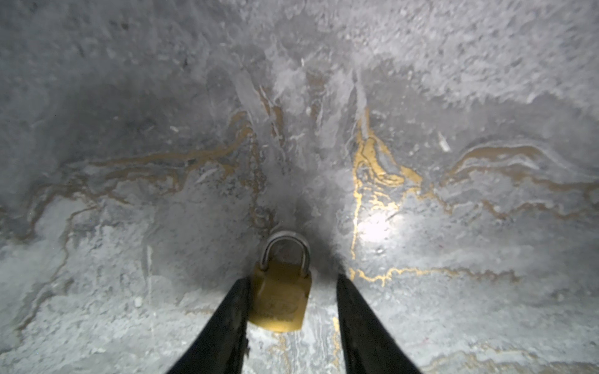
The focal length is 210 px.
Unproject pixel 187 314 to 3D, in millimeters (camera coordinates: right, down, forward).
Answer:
(-52, 63, 102)

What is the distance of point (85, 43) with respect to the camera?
0.073 metres

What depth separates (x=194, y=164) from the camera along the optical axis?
0.272ft

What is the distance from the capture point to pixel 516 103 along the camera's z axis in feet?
0.244

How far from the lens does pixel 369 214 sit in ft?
0.283

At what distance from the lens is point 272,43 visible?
71mm

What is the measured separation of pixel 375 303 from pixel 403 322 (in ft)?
0.058

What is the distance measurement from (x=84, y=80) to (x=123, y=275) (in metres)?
0.078

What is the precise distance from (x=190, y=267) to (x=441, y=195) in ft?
0.365

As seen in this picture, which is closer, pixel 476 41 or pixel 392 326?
pixel 476 41

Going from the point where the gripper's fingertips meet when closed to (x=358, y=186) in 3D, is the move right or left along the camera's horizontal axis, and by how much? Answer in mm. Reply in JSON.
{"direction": "right", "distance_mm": 26}

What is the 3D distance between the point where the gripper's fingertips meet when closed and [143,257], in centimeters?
6.9

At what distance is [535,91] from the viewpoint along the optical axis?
7.3 centimetres

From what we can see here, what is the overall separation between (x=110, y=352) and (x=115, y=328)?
0.63 inches

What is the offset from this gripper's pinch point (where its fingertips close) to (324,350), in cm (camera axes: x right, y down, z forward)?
(1.6, 3.2, 1.1)

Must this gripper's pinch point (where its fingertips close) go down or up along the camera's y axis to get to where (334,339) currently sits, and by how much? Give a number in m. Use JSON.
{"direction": "down", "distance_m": 0.025}

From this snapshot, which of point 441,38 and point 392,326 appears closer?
point 441,38

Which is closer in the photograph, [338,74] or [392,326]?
[338,74]

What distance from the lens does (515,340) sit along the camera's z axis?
0.101m

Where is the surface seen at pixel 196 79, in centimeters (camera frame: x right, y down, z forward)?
(-3.5, -3.2, 7.5)

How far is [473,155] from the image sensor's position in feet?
0.260

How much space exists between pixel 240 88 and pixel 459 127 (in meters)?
0.081

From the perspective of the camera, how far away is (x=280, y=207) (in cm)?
8.6

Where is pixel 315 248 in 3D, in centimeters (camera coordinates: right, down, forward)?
(0.9, 3.0, 9.1)
